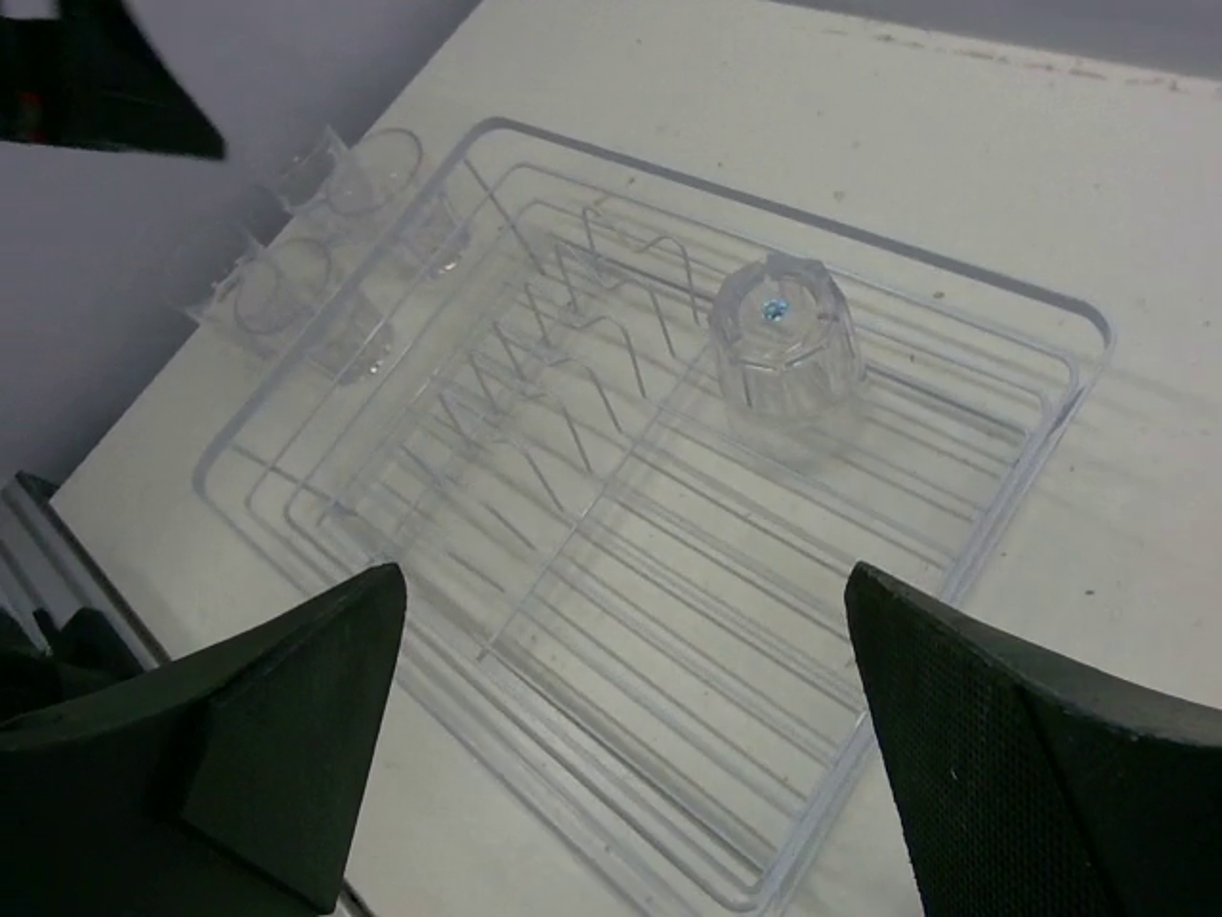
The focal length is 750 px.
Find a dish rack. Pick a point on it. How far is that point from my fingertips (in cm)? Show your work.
Where the fingertips would meet: at (619, 561), depth: about 14.9 cm
Dish rack: at (625, 635), depth: about 43.8 cm
Ahead = object depth - fingertip depth = 43.8 - 14.9 = 28.9 cm
Right of the fingertips: about 0.1 cm
Down from the fingertips: about 7.8 cm
Straight-line distance = sqrt(ahead^2 + right^2 + down^2) = sqrt(28.9^2 + 0.1^2 + 7.8^2) = 29.9 cm
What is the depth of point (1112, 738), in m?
0.069
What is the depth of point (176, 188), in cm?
65.9
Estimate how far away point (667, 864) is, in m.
0.382
